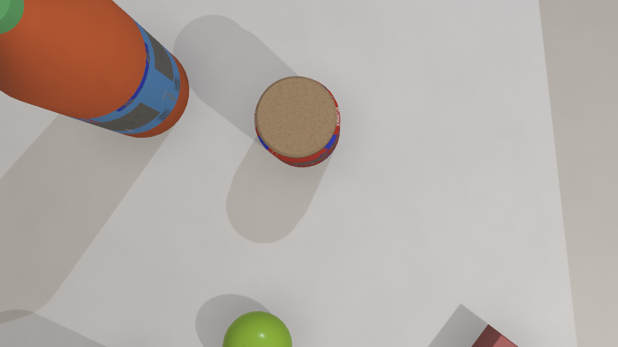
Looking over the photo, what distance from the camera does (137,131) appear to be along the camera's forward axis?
0.64 meters

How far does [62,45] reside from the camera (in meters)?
0.42

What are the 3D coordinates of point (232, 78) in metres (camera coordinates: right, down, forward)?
(-0.071, -0.088, 0.686)

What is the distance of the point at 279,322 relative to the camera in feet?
2.10

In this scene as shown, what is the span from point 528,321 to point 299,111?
29.0 centimetres

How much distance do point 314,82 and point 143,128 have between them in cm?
16.0

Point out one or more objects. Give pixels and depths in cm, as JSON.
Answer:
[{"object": "jar", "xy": [298, 121], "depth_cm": 57.0}]

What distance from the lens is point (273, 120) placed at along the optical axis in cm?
57.1

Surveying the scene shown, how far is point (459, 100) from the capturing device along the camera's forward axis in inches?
26.67

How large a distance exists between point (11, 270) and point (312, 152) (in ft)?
1.05

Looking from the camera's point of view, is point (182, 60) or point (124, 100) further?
point (182, 60)

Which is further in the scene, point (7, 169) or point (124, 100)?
point (7, 169)

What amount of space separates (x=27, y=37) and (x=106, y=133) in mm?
286

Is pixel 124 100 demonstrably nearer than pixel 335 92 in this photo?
Yes

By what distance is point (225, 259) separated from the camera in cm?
68.0

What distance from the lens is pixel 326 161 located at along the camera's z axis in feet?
2.23

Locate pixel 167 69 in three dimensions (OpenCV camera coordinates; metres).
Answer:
(-0.115, -0.084, 0.602)

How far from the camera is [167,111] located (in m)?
0.63
